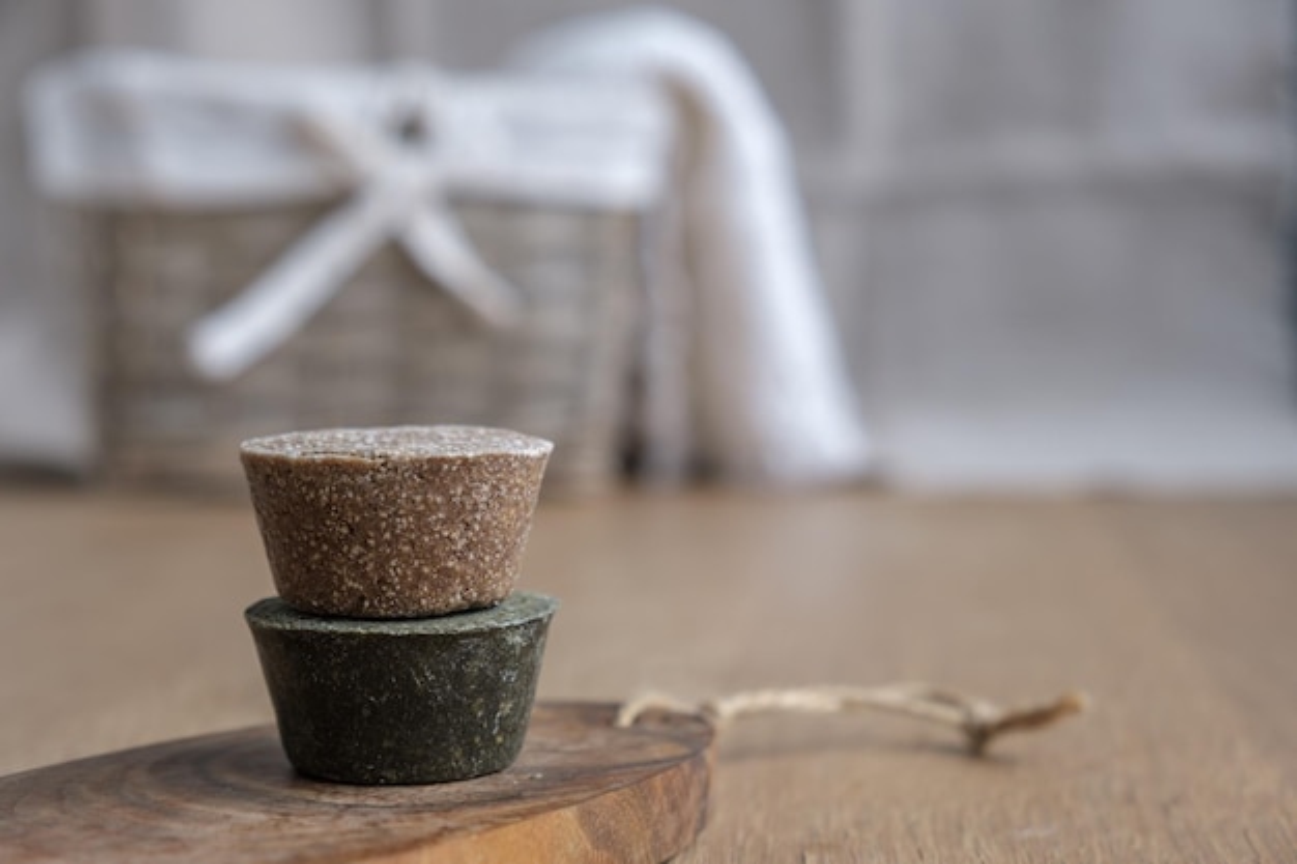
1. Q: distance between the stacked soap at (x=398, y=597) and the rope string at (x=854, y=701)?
12.5 cm
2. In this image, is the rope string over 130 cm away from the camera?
no
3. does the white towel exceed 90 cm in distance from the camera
yes
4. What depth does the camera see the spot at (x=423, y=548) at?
51.7 cm
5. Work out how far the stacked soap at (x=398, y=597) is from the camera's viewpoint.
51.9 cm
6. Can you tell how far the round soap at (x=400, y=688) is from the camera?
51.8 cm
